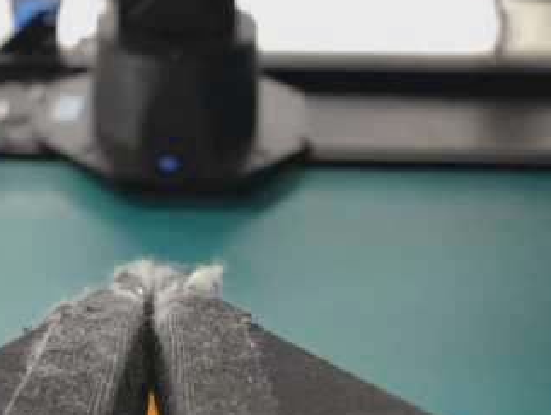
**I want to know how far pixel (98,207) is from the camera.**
Estimated at 77.6cm.

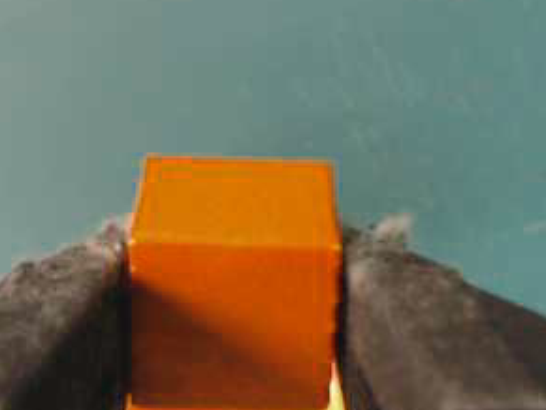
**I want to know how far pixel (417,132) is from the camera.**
Estimated at 32.1cm.

